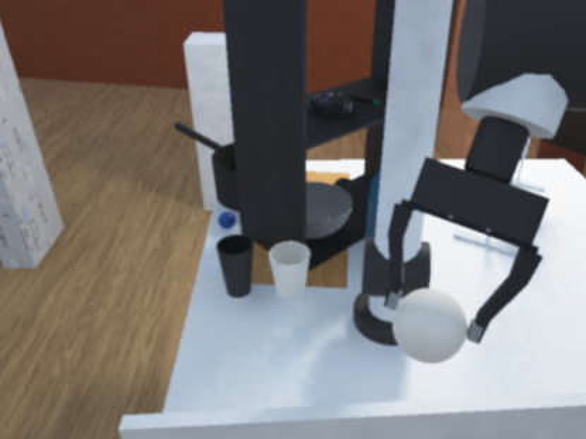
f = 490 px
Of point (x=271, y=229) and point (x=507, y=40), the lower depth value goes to point (x=507, y=40).
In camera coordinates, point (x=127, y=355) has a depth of 193 cm.
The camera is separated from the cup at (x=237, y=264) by 94 cm.
